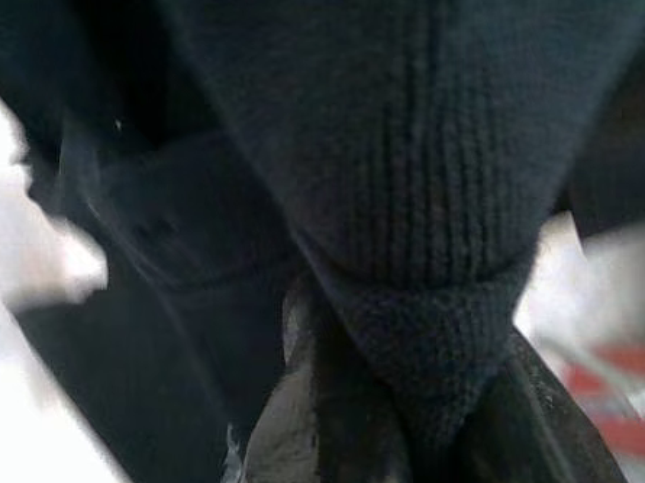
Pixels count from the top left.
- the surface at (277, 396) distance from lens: 6 centimeters
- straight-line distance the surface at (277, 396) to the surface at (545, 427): 3 centimeters
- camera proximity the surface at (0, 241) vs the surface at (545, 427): the surface at (545, 427)
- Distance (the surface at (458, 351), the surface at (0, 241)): 74 centimeters
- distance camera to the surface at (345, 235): 6 centimeters
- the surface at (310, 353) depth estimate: 6 centimeters
